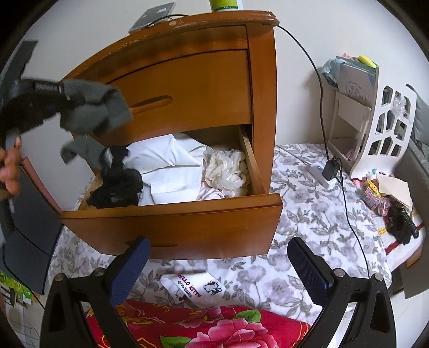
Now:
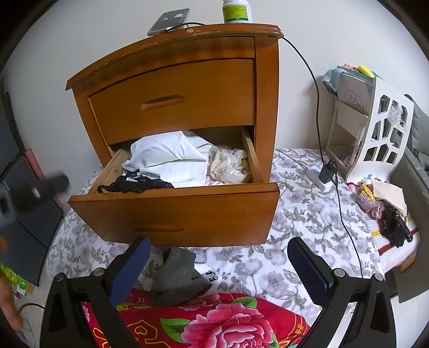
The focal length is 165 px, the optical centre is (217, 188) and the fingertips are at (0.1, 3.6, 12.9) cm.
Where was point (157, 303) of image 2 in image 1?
[157, 317]
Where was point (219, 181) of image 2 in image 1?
[215, 188]
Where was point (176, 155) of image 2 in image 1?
[167, 162]
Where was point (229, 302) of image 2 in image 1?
[231, 318]
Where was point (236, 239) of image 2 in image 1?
[236, 252]
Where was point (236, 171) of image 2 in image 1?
[233, 177]
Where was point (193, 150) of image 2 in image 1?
[186, 154]
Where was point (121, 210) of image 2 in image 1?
[114, 227]
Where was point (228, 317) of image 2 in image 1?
[231, 334]
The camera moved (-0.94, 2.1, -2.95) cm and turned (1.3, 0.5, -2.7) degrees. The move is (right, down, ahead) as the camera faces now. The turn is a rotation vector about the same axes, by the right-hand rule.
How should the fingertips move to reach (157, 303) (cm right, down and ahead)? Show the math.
Match in image 1: (157, 317)
Lens distortion: too large to triangulate
Estimated depth ≈ 25.9 cm
Right of the camera ≈ -12.2 cm
Down from the camera ≈ 23.3 cm
From the fingertips = (right, down, depth) - fingertips = (-12.2, 23.3, 25.9) - (0.1, 3.6, 12.9) = (-12.3, 19.7, 13.0) cm
Between the fingers? no
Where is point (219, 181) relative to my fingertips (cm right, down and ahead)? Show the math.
Match in image 1: (215, 188)
Lens distortion: small
With the camera's turn undone = (215, 188) rotated by (-1.3, -0.5, 2.7) degrees = (213, 192)
Shift in y = 192 - 181 = 11 px
Pixels from centre = 192 - 188 = 4 px
Depth = (focal length × move down - pixels from centre × move ahead) / shift = (165 × 2.1 - 4 × (-2.95)) / 11 = (346.5 - (-11.8)) / 11 = 358.3 / 11 = 32.6 cm
Right of the camera = (x - centre x) × depth / focal length = (219 - 217) × 32.6 / 165 = 0.4 cm
Down from the camera = (y - centre y) × depth / focal length = (181 - 188) × 32.6 / 165 = -1.4 cm
From the fingertips = (right, down, depth) - fingertips = (0.4, -1.4, 32.6) - (0.1, 3.6, 12.9) = (0.3, -5.0, 19.7) cm
Between the fingers? no
